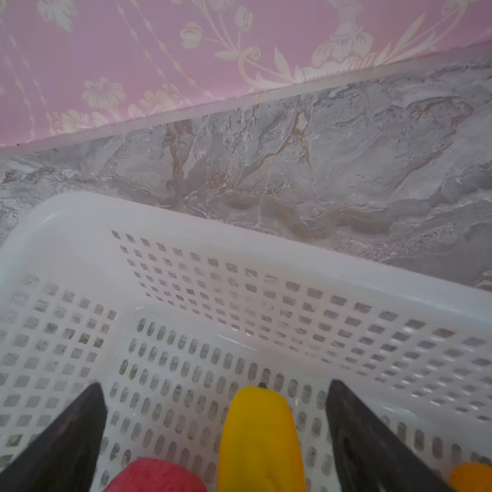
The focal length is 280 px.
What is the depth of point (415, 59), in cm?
29.8
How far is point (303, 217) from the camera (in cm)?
24.6
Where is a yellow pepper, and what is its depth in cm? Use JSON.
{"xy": [260, 439], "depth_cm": 14.8}
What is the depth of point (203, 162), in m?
0.292
